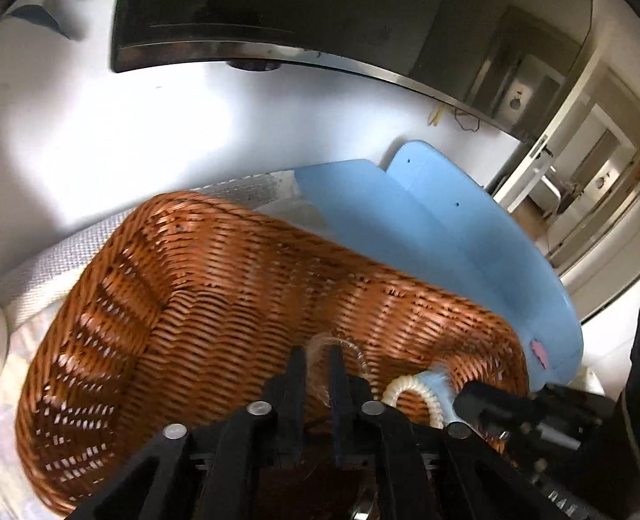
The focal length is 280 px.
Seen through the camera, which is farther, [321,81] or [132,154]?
[321,81]

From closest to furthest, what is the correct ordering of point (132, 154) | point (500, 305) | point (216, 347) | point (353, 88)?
1. point (216, 347)
2. point (132, 154)
3. point (353, 88)
4. point (500, 305)

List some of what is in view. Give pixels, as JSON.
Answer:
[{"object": "blurred clear bracelet", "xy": [318, 348]}]

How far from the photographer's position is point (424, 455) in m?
0.058

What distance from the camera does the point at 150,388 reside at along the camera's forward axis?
12.4 cm

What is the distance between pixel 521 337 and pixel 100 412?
0.438 metres

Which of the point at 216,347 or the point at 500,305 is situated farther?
the point at 500,305

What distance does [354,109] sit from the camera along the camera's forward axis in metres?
0.304

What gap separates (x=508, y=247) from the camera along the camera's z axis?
304 millimetres

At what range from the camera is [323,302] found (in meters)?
0.181

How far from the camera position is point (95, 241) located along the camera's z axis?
0.168 m

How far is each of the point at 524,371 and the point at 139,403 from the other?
0.263 m

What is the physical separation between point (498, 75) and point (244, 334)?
14.72 inches

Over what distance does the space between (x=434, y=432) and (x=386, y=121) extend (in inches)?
15.60

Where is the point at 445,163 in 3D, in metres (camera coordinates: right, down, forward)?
(0.172, -0.135, 0.336)

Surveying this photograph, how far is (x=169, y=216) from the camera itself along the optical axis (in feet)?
0.488

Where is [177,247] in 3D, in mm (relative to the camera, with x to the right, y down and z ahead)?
(-91, -10, 160)

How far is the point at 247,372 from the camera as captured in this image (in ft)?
0.500
